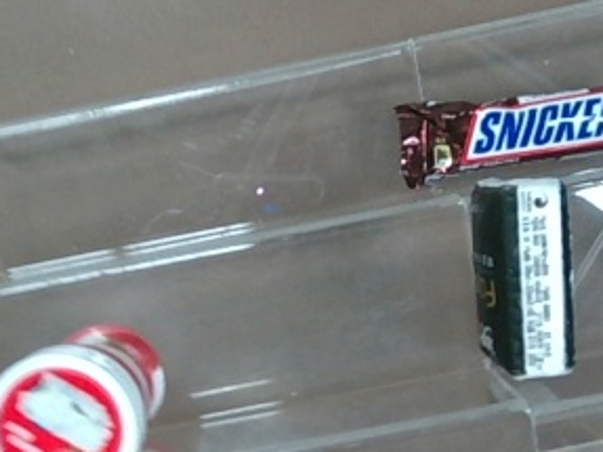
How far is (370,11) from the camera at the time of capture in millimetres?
444

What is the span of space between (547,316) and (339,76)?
19.3cm

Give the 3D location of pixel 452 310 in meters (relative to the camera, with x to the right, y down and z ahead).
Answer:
(0.067, 0.038, 0.361)

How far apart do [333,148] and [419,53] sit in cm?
6.8

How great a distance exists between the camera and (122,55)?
0.442 metres

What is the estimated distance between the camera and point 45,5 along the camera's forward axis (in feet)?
1.445

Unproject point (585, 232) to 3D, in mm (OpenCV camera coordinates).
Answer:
(151, 4, 439)

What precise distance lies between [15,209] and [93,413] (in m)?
0.202

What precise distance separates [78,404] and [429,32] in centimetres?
27.8

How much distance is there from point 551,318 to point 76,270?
25.4 cm

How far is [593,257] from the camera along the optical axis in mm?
440

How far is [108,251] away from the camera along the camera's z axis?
44.2 centimetres

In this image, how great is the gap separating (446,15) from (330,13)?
0.201 ft

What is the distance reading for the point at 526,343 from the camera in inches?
12.05

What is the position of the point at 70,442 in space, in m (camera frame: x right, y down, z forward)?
(-0.080, 0.075, 0.273)

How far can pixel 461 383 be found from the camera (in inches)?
14.28

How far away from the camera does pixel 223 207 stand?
1.455 ft

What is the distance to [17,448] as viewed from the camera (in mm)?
272
